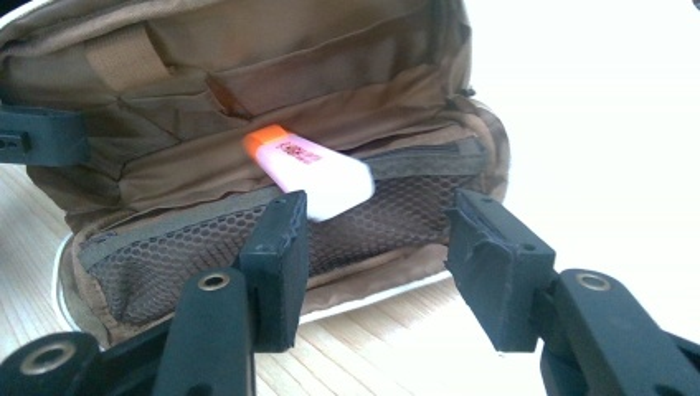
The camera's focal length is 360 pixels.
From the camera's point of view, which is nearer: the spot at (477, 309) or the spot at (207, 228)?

The spot at (477, 309).

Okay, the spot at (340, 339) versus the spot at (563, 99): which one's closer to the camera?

The spot at (340, 339).

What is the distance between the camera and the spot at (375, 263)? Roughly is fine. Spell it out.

Sixteen centimetres.

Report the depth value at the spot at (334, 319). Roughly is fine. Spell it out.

Seventeen centimetres.

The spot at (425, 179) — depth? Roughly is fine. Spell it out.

Fifteen centimetres.

